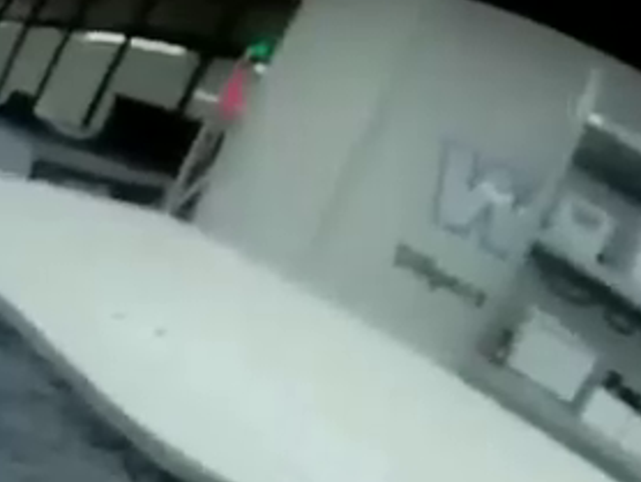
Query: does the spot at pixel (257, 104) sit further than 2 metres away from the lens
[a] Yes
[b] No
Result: [a] Yes
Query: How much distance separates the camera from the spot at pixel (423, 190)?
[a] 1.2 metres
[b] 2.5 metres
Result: [b] 2.5 metres
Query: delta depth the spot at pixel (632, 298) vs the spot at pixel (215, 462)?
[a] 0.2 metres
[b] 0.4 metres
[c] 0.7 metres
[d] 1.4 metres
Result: [d] 1.4 metres
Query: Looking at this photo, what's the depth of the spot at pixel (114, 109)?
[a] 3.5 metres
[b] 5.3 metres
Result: [a] 3.5 metres
